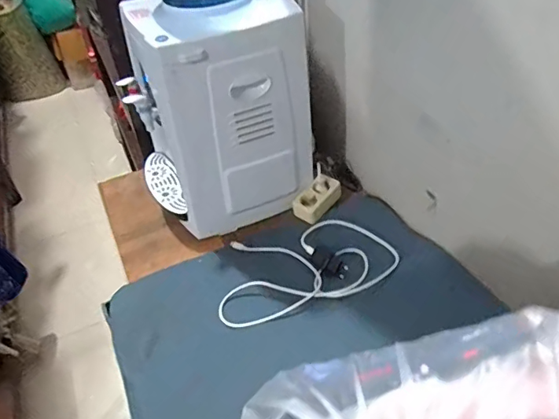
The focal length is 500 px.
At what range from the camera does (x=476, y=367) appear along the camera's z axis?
14.05 inches

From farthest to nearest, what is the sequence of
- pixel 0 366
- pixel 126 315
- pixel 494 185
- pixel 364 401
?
pixel 0 366 > pixel 126 315 > pixel 494 185 > pixel 364 401

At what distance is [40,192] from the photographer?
8.477 feet

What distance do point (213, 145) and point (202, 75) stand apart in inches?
5.51

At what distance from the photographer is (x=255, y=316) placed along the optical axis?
879 mm

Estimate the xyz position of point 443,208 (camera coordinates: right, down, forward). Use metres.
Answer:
(0.293, -0.001, 0.904)

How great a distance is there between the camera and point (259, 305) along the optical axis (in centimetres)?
89.5

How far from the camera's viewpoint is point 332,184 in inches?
42.75

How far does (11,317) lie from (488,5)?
172.6 centimetres

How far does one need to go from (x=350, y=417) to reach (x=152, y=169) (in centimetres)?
94.4

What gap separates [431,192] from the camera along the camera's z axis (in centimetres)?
92.4

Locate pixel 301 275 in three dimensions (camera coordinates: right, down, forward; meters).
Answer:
(0.041, 0.124, 0.943)

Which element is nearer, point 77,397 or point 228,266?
point 228,266

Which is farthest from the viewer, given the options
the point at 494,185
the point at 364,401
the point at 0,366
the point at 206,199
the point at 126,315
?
the point at 0,366

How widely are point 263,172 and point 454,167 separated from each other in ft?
1.202

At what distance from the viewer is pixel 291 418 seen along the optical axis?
0.337m

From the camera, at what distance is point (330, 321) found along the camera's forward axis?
33.22 inches

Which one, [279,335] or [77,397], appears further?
[77,397]

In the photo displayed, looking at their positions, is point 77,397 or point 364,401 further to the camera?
point 77,397

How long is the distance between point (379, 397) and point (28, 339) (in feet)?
5.340

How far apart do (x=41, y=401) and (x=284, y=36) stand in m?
1.405

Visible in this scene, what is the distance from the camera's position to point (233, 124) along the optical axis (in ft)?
3.055

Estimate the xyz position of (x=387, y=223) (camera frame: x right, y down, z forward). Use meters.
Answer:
(0.215, 0.029, 1.011)
